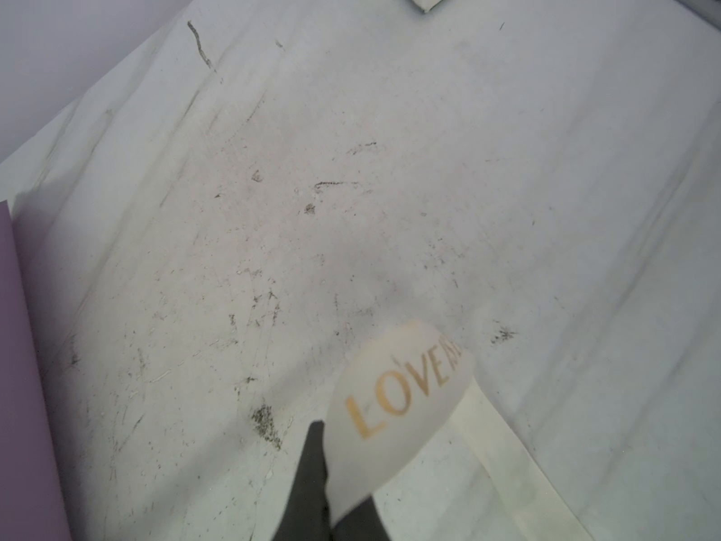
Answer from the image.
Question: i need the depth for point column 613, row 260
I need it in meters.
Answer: 0.183

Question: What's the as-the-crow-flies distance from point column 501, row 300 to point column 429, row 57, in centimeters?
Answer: 17.2

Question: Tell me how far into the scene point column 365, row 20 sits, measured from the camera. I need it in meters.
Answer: 0.246

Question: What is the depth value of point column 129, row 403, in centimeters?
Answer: 21.5

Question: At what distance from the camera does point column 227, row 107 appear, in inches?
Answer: 10.1

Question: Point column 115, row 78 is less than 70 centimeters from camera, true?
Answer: yes

